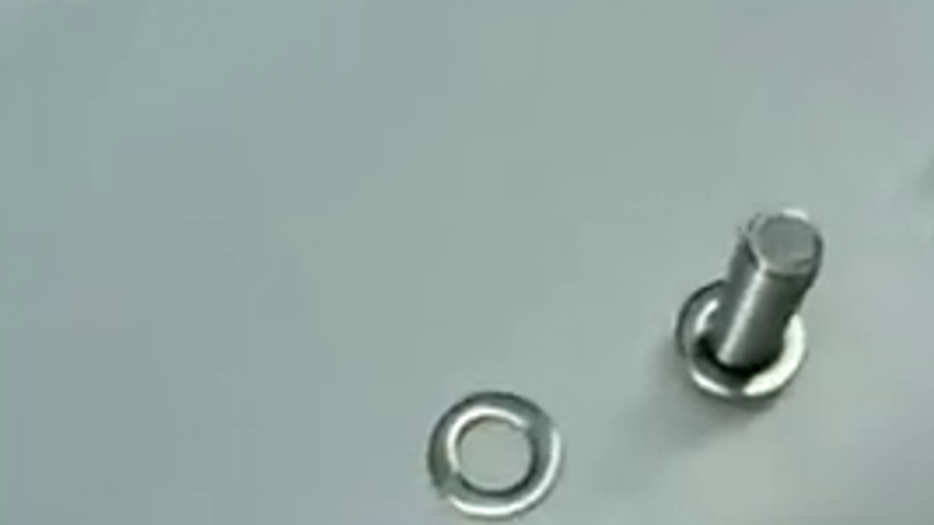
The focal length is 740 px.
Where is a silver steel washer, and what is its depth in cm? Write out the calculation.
Pixel: (467, 495)
Opposite edges: (428, 456), (561, 456)
Apparent size = 561 - 428 = 133 px
Real size ~ 3.7 cm
Distance from the camera = focal length * real size / apparent size = 740 * 3.7 / 133 = 20.6 cm
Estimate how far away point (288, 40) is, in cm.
29.0
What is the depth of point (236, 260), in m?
0.23
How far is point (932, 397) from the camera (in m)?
0.20
